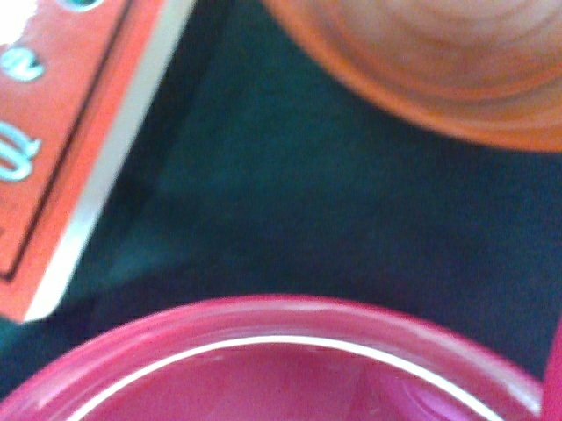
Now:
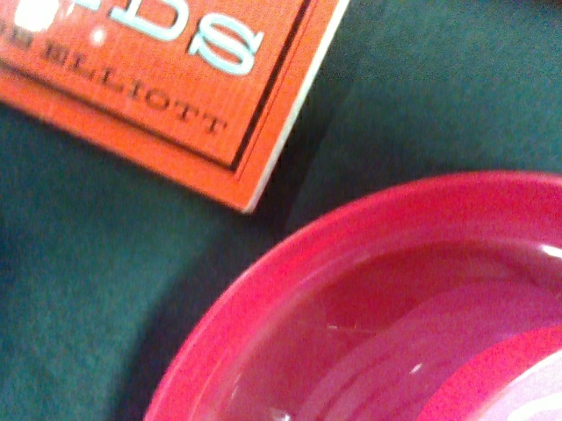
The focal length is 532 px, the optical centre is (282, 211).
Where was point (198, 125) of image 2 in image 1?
out of view
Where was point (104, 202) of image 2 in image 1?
out of view
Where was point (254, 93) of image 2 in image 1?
[30, 199]
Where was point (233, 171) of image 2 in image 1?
[8, 281]
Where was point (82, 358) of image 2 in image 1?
out of view
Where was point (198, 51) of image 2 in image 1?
out of view
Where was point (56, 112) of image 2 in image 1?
out of view
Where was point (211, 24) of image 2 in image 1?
out of view
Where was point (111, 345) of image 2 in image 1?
out of view
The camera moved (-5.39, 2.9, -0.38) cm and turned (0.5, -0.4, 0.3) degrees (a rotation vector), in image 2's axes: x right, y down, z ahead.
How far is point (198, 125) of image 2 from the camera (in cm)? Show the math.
Match in image 1: out of view, so can't triangulate
Depth ≈ 13.8 cm
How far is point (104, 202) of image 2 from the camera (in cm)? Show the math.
Match in image 1: out of view, so can't triangulate
Depth ≈ 15.1 cm
